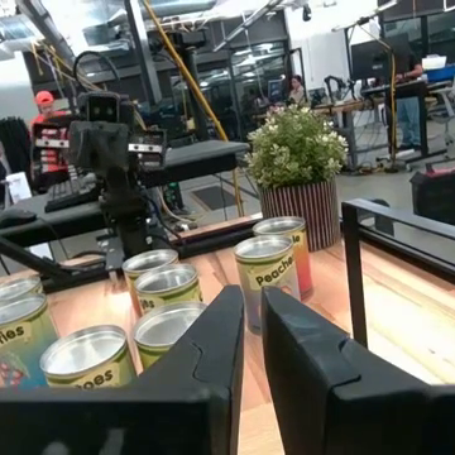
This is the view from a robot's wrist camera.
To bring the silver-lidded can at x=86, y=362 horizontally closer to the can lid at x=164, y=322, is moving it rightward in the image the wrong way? No.
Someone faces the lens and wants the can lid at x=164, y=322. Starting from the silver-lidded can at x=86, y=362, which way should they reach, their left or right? Left.
